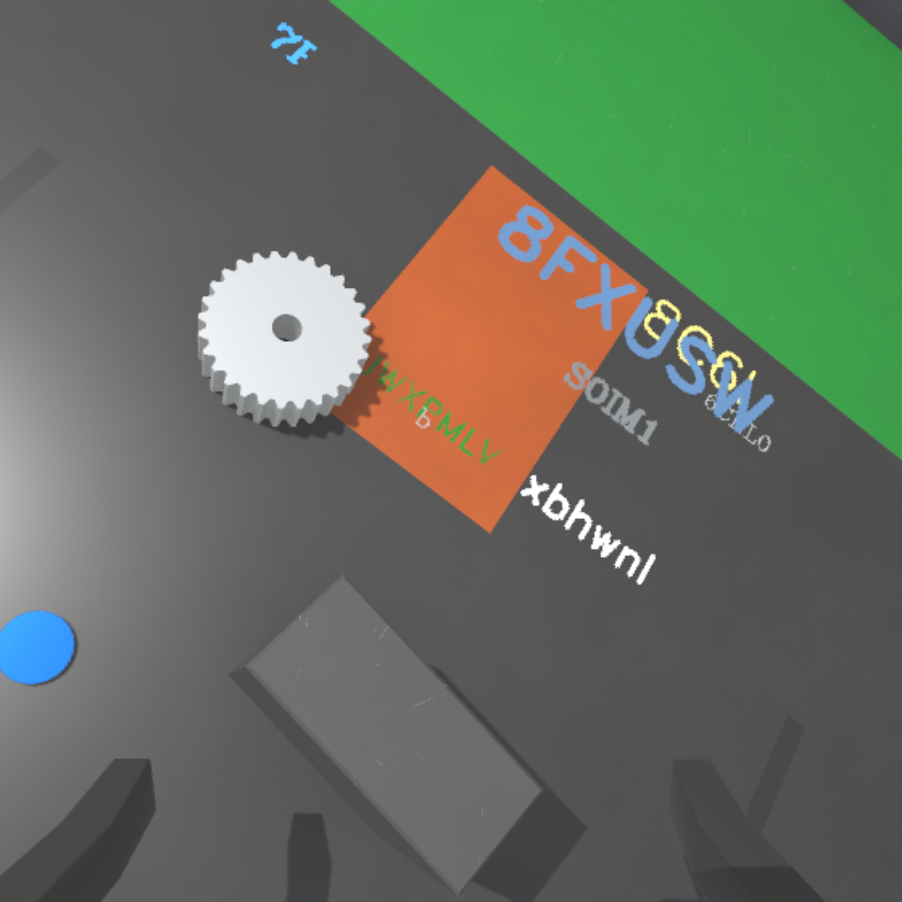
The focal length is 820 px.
### What is the remaining forward travel for the fingers to reach the coin, in cm?
7.2 cm

### Lateral shift needed to align the end effector with the coin, in cm?
left: 10.9 cm

### How far forward of the tool tip is the gear, along the tool axis, in cm?
11.8 cm

### what sideways move puts the gripper in line with the gear, in cm?
left: 5.0 cm

### to get to pixel <377, 340>, which way does the gripper go and how far on each axis
In cm, please.
left: 2.0 cm, up: 6.6 cm, forward: 15.3 cm

### Along the approach direction, how far must the gripper still advance to reach pixel <706, 401>, in cm?
18.3 cm

### What lateral correction lines the TCP up with pixel <706, 401>, in cm?
right: 10.6 cm

### How much does the wrist need to advance for the fingertips to be even with pixel <8, 693>, in cm?
6.6 cm

